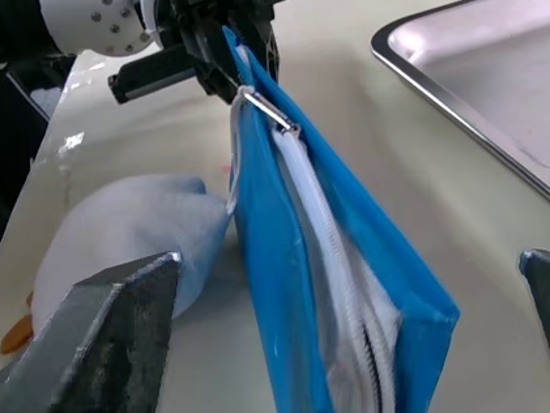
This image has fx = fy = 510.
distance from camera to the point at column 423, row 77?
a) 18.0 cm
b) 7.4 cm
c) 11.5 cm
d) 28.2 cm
d
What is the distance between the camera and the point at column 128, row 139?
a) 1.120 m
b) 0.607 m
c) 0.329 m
c
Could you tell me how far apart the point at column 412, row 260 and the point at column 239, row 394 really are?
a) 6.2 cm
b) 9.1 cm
b
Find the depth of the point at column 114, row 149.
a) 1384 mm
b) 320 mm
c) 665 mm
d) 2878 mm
b
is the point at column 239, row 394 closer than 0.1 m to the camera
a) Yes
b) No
b
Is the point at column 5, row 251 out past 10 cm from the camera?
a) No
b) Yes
b
